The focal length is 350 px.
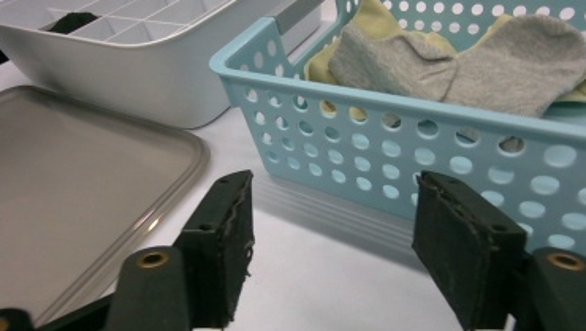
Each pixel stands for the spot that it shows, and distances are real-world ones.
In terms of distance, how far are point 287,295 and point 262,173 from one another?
0.297 ft

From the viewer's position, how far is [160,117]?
0.938 ft

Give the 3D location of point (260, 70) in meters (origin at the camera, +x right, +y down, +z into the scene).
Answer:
(-0.019, -0.057, 0.209)

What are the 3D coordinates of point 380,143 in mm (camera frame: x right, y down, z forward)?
(40, -10, 154)

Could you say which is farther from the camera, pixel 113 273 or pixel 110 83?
pixel 110 83

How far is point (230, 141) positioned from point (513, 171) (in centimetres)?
19.3

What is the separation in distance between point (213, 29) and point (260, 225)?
147 mm

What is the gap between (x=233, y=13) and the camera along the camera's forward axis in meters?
0.26

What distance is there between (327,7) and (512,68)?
0.26 m

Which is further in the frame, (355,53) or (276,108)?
(355,53)

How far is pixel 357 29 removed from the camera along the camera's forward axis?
0.22 metres

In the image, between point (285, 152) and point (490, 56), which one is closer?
point (285, 152)

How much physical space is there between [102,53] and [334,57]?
169mm

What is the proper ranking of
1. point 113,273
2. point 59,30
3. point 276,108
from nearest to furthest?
point 276,108, point 113,273, point 59,30

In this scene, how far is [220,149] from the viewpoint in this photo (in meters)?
0.26

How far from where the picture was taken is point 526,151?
4.67 inches

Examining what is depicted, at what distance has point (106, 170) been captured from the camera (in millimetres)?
268

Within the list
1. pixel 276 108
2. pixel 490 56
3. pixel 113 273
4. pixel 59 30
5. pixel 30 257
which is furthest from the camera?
pixel 59 30

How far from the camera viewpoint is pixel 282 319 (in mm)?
161

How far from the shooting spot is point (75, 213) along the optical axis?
0.24 metres

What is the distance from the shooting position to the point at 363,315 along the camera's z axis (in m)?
0.15

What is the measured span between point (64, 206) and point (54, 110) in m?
0.16

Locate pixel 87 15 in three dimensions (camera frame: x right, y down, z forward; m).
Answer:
(-0.218, -0.160, 0.376)
